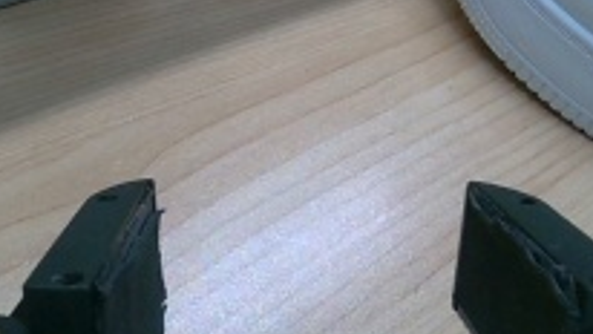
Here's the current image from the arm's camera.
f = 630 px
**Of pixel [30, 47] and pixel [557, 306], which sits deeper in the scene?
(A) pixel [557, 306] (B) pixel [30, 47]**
B

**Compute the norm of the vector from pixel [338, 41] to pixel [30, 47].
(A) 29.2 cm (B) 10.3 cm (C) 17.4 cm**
B

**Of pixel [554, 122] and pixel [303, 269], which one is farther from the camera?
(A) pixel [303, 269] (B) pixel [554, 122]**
B

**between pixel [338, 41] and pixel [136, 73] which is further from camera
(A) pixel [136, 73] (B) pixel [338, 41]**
B

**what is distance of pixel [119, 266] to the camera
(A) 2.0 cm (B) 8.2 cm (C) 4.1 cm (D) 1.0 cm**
B

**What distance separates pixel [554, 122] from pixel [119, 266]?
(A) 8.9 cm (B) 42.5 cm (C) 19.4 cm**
C

